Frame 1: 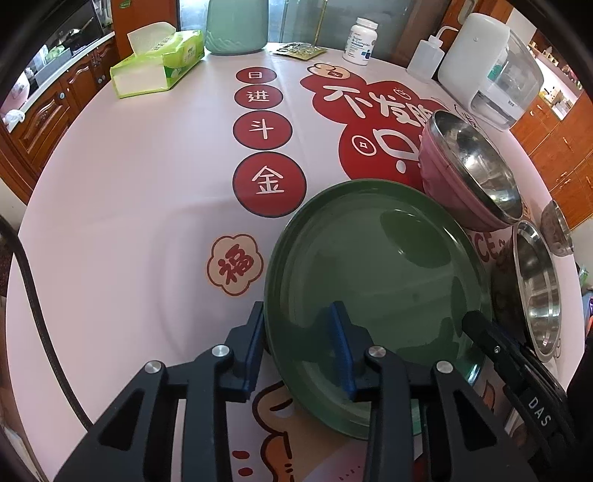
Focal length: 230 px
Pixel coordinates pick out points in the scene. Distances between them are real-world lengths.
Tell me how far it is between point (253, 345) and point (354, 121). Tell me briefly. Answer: As the crow flies, point (253, 345) to point (354, 121) is 238 millimeters.
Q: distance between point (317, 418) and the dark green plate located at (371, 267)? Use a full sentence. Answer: Point (317, 418) and the dark green plate located at (371, 267) sit about 95 millimeters from each other.
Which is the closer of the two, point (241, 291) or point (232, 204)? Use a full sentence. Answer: Of point (232, 204) and point (241, 291), the one nearer the lens is point (241, 291).
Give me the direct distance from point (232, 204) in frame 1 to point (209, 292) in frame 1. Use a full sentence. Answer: distance from point (232, 204) in frame 1 to point (209, 292) in frame 1 is roughly 63 millimeters
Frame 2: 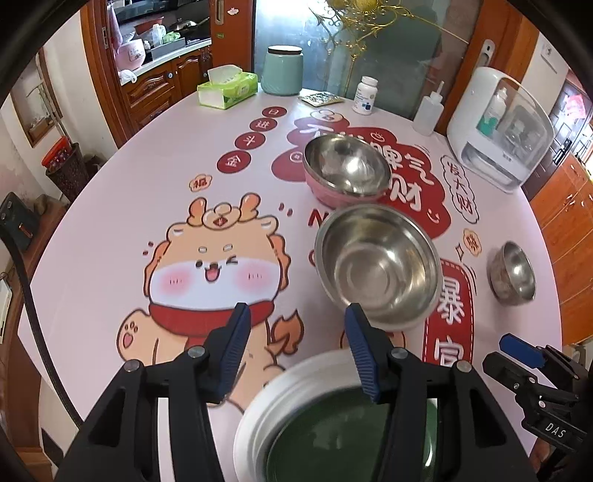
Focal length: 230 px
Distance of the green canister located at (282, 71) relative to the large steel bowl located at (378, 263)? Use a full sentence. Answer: The large steel bowl located at (378, 263) and the green canister located at (282, 71) are 516 millimeters apart.
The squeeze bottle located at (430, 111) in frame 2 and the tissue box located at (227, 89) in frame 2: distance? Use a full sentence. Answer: The squeeze bottle located at (430, 111) in frame 2 and the tissue box located at (227, 89) in frame 2 are 501 millimeters apart.
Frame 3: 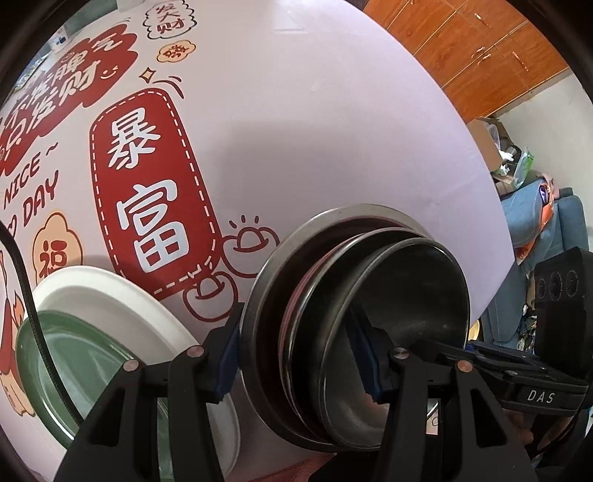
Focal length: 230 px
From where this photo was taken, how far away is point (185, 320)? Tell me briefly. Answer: Looking through the camera, point (185, 320) is about 144 millimeters away.
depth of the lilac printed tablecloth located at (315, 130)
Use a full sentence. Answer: From the look of it, the lilac printed tablecloth located at (315, 130) is 189 millimeters from the camera.
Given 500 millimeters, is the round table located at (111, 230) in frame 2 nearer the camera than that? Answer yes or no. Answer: yes
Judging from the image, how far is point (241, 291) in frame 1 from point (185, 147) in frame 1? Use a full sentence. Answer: Measured point to point, point (241, 291) in frame 1 and point (185, 147) in frame 1 are 138 millimeters apart.
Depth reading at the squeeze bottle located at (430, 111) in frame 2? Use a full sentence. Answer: Along the camera's viewing axis, the squeeze bottle located at (430, 111) in frame 2 is 425 millimeters out.
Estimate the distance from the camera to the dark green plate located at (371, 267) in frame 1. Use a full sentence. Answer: Seen from the camera, the dark green plate located at (371, 267) in frame 1 lies at a depth of 139 millimeters.
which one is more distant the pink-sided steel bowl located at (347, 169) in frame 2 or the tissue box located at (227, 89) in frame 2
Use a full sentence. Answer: Between the pink-sided steel bowl located at (347, 169) in frame 2 and the tissue box located at (227, 89) in frame 2, the one lying at greater depth is the tissue box.
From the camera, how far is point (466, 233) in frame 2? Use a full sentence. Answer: Looking through the camera, point (466, 233) in frame 2 is about 325 millimeters away.
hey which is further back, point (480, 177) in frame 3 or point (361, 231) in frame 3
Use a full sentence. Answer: Of point (480, 177) in frame 3 and point (361, 231) in frame 3, the more remote from the camera is point (480, 177) in frame 3.
